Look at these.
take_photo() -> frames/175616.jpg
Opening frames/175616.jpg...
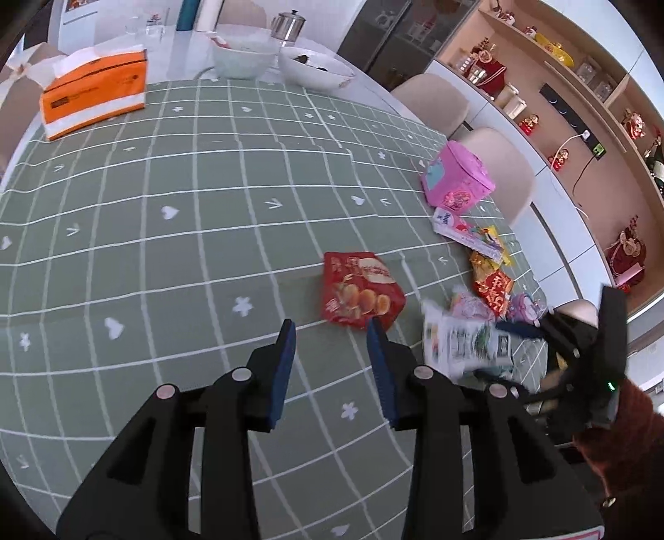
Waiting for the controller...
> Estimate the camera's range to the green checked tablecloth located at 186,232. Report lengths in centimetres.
18.3 cm
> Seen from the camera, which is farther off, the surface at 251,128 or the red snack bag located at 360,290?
the surface at 251,128
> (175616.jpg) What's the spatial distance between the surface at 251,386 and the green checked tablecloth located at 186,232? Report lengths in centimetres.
15.8 cm
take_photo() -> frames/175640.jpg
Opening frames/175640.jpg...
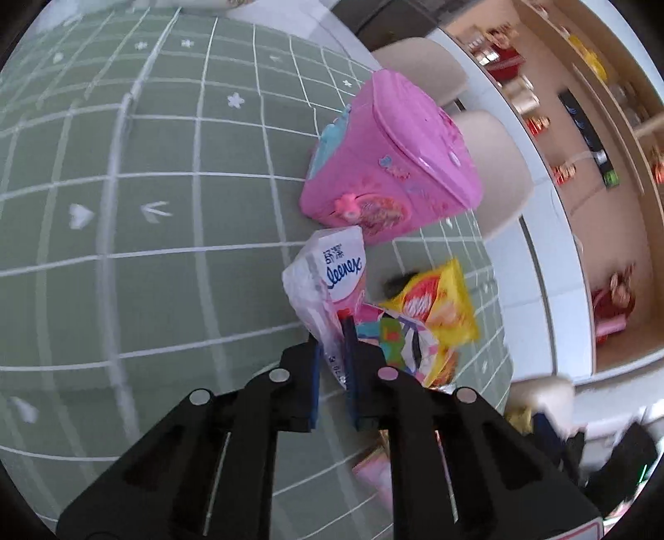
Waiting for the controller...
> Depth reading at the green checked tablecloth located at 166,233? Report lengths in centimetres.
10.9 cm
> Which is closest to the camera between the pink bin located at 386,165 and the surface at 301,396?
the surface at 301,396
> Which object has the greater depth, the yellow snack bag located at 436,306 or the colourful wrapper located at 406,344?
the yellow snack bag
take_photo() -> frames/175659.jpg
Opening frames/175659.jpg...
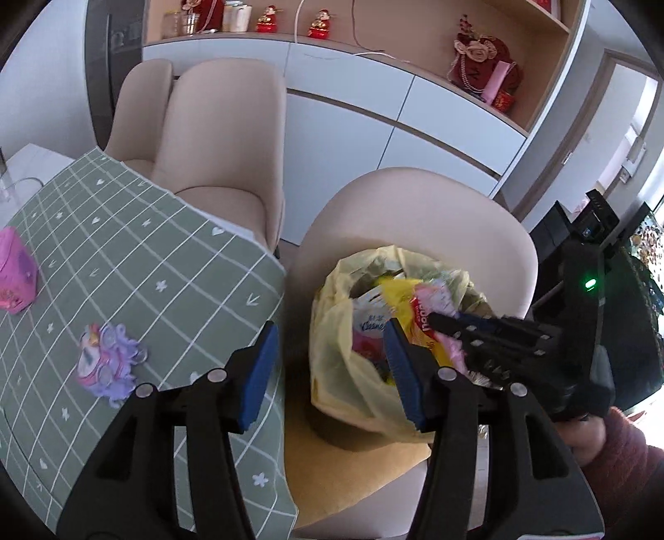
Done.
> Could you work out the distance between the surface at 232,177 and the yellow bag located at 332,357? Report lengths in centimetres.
79.5 cm
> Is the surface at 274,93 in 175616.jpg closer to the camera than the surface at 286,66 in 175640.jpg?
no
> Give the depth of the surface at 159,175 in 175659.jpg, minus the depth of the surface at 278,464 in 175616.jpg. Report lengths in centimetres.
55.8 cm
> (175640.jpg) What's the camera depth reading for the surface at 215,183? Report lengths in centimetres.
13.2 cm
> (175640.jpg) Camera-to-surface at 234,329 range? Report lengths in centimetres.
11.7 cm
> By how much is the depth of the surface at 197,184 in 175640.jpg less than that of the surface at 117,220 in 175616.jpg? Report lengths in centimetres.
3.2 cm
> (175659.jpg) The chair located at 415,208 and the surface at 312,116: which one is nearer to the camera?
the chair located at 415,208
